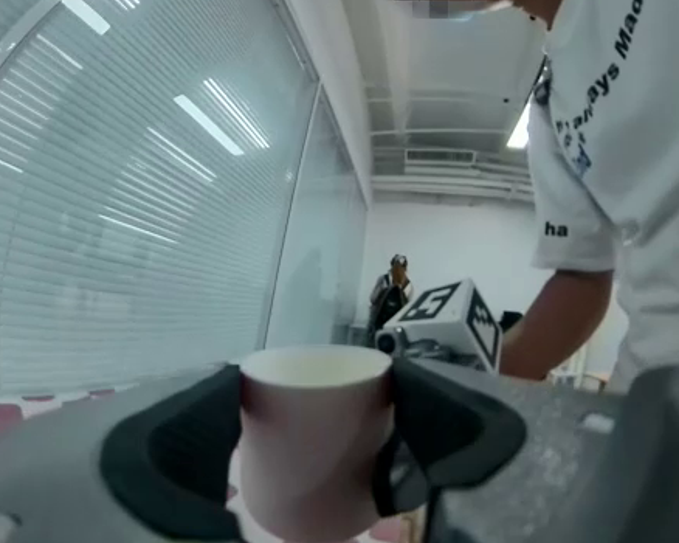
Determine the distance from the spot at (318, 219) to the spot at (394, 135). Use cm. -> 222.8 centimeters
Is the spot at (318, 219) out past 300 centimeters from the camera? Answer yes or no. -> No
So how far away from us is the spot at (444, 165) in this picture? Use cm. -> 274.3 centimeters
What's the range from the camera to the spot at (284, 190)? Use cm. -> 103.1 centimeters
